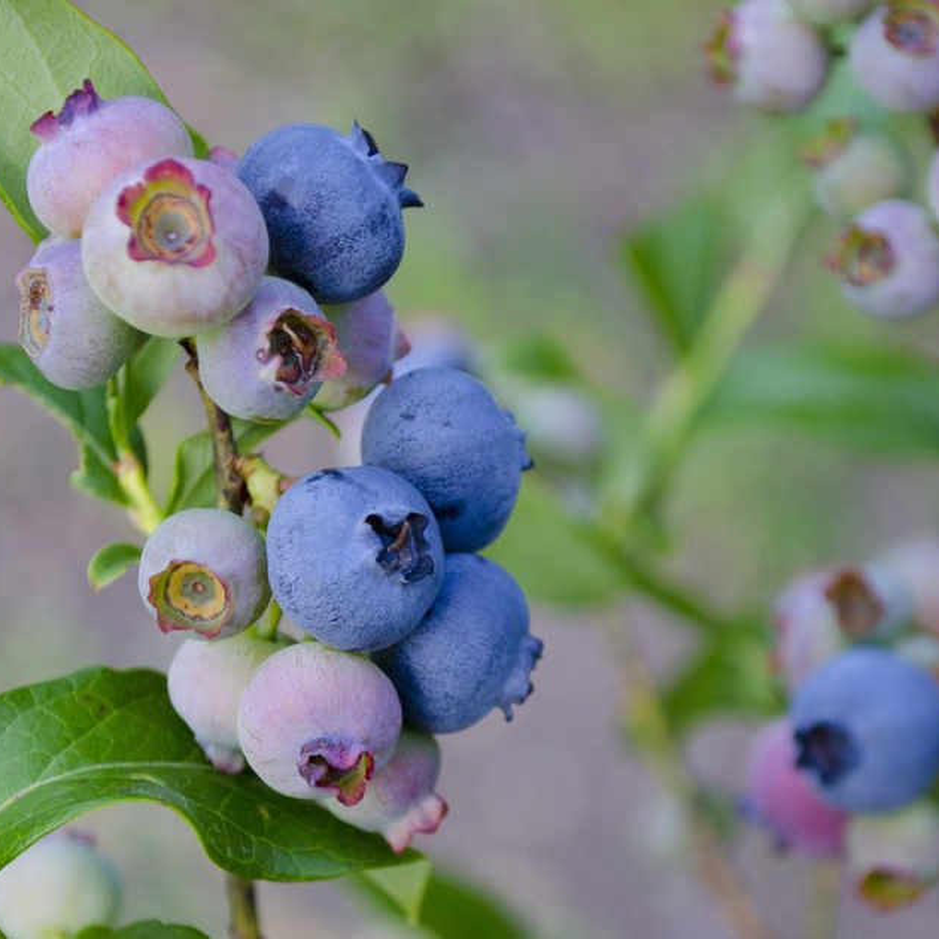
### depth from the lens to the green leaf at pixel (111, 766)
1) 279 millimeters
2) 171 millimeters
2) 171 millimeters

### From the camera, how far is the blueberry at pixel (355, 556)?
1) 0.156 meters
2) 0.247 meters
1) 0.156 meters

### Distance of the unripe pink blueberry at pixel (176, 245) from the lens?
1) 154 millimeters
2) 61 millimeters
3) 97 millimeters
1) 154 millimeters

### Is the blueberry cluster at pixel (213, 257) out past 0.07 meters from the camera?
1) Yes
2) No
1) Yes

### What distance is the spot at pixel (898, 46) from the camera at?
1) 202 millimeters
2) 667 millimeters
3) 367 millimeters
1) 202 millimeters

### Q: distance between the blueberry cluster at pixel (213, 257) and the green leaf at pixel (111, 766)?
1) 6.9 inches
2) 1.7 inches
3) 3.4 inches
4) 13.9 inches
2) 1.7 inches

